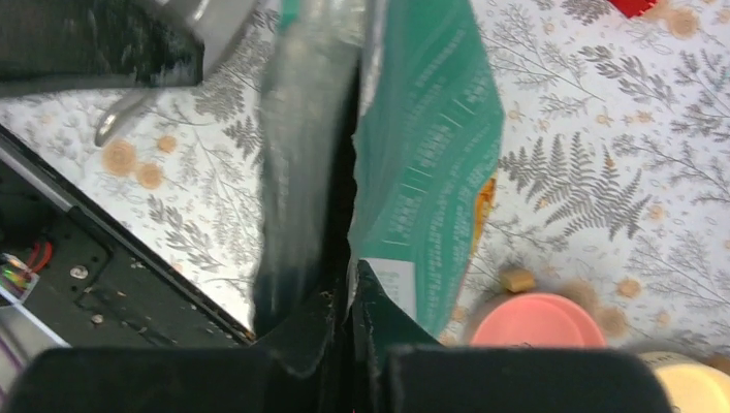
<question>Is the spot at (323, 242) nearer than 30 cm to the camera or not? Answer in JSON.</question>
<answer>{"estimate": true}</answer>
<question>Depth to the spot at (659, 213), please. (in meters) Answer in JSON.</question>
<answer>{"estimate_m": 0.455}</answer>
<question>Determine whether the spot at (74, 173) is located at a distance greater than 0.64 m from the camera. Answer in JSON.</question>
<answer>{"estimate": false}</answer>
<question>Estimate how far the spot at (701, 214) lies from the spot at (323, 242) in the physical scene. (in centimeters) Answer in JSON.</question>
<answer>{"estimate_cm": 48.3}</answer>
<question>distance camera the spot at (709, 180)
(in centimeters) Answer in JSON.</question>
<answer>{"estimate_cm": 45.4}</answer>
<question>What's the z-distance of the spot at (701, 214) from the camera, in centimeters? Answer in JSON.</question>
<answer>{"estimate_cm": 45.3}</answer>
